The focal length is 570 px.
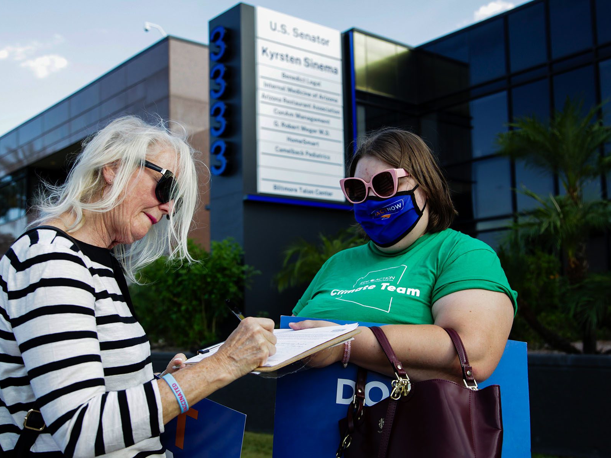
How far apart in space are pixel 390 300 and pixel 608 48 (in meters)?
12.4

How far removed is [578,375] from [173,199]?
410 centimetres

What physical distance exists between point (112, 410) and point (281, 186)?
9130mm

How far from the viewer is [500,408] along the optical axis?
163 cm

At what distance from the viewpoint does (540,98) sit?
1307 cm

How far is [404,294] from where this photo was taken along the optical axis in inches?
78.4

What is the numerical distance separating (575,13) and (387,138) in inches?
487

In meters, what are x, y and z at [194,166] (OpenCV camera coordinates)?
(-0.40, -0.23, 2.05)

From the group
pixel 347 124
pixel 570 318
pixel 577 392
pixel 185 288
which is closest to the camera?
pixel 577 392

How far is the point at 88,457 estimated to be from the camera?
4.72 ft

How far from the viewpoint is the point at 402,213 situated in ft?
7.13

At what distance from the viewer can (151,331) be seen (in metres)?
9.81

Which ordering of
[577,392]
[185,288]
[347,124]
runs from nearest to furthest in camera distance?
[577,392] < [185,288] < [347,124]

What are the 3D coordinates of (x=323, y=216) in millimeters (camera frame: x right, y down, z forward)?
(360, -247, 11283)

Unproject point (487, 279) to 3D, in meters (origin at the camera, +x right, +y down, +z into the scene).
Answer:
(0.60, 0.17, 1.88)

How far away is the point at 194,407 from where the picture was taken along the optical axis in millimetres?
2056

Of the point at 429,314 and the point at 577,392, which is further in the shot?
the point at 577,392

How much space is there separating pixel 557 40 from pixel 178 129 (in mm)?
12670

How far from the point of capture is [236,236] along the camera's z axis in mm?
10103

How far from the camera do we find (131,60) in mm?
17237

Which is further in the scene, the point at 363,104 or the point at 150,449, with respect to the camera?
the point at 363,104

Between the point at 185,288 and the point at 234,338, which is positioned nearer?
the point at 234,338

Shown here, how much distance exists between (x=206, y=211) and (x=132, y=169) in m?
13.5
